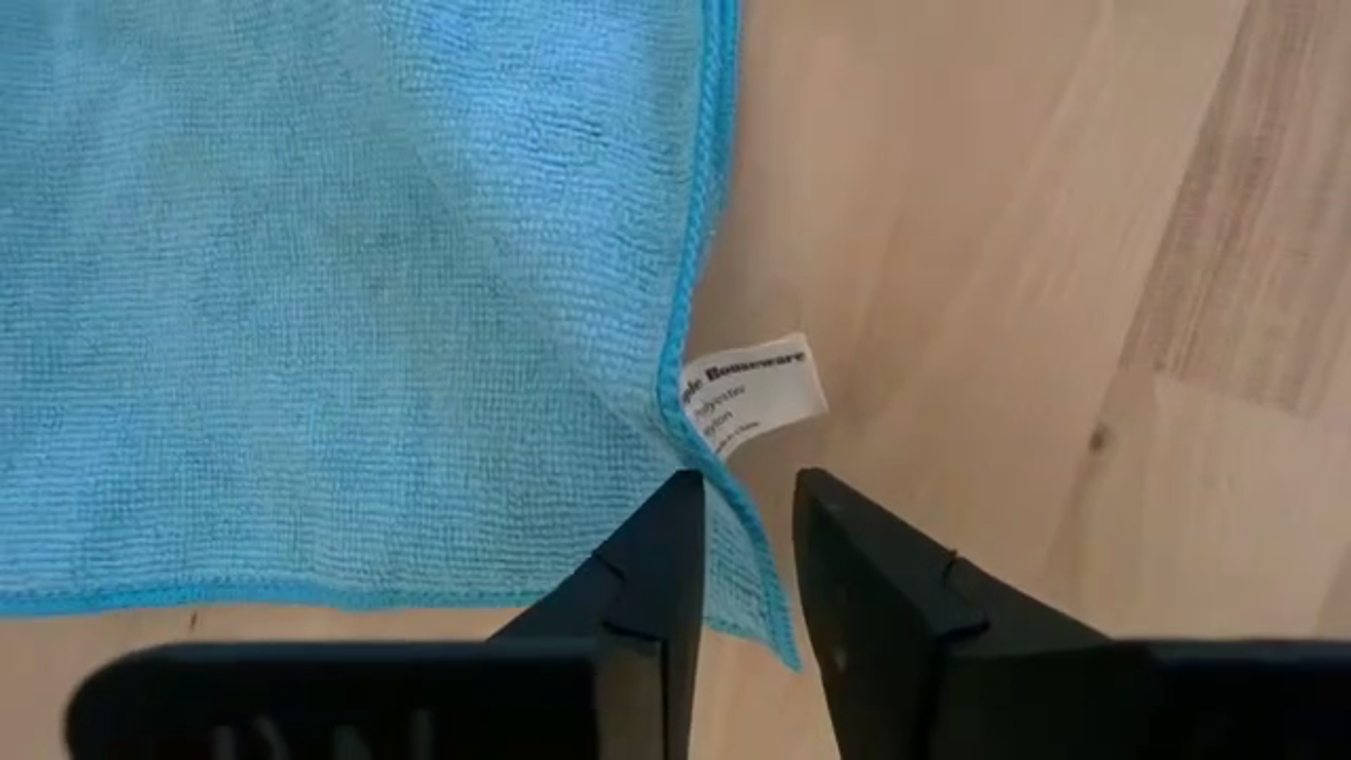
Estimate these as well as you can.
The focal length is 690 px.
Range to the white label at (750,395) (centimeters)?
The white label at (750,395) sits about 13.5 cm away.
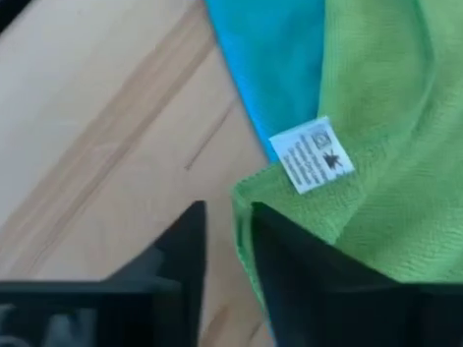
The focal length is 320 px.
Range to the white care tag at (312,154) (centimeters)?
The white care tag at (312,154) sits about 13.7 cm away.
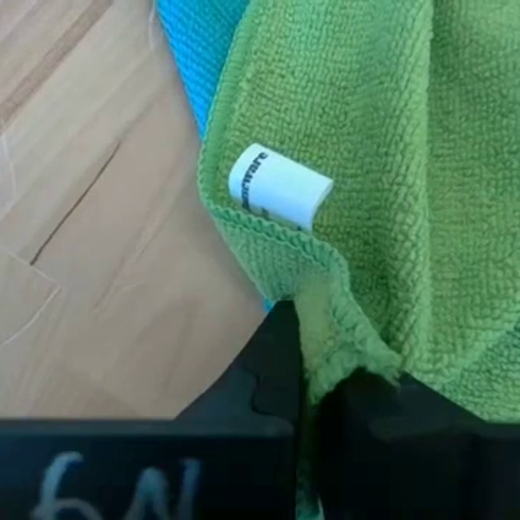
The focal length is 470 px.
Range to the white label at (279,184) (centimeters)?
The white label at (279,184) sits about 11.0 cm away.
